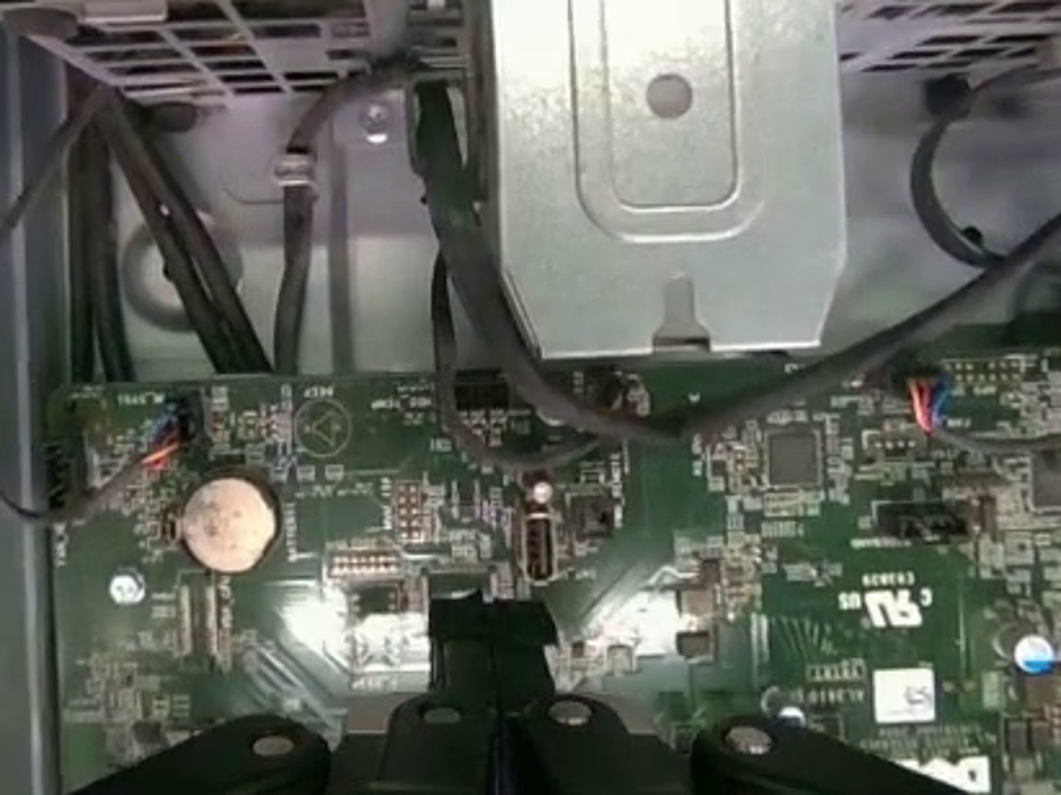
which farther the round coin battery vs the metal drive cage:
round coin battery
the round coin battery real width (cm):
2.1
